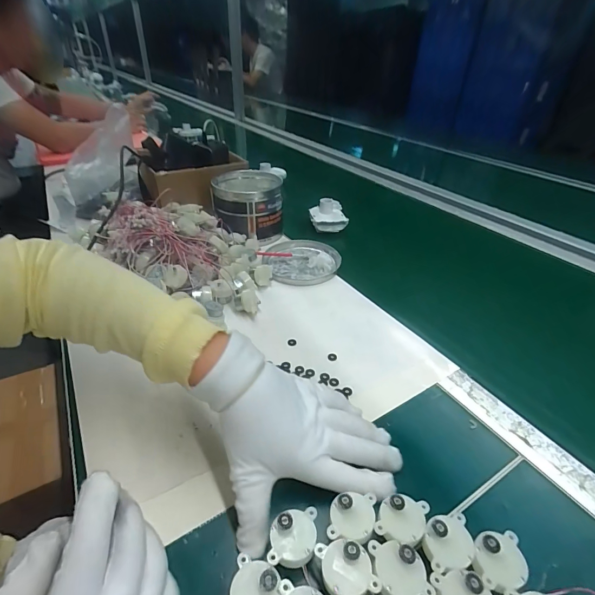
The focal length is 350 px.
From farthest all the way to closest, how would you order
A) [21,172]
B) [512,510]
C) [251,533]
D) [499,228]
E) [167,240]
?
[21,172] > [499,228] > [167,240] > [512,510] > [251,533]

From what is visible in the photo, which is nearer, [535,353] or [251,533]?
[251,533]

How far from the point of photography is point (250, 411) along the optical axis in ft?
0.839

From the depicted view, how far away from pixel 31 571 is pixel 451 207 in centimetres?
92.3

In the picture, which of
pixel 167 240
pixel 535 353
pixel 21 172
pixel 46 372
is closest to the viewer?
pixel 167 240

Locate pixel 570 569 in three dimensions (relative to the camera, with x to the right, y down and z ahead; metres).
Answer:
(0.196, 0.195, 0.250)

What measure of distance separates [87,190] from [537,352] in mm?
1195

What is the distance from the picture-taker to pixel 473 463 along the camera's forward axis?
314 millimetres

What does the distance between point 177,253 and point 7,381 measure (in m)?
0.461

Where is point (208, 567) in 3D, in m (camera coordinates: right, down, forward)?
(-0.063, 0.190, 0.244)

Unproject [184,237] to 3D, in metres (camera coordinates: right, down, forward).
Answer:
(-0.160, -0.084, 0.491)

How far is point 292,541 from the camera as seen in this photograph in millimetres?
237

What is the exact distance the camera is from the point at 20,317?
280mm

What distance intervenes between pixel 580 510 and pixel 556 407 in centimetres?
81.8

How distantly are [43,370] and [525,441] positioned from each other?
79.0cm

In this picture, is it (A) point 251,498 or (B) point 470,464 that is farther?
(B) point 470,464

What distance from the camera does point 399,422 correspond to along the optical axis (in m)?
0.345

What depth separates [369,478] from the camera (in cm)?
28.3

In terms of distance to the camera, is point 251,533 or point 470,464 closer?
point 251,533

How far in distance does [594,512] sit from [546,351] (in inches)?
32.28

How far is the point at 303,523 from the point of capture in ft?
0.810

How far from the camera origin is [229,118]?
175.0cm

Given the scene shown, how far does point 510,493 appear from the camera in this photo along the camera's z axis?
29.2cm
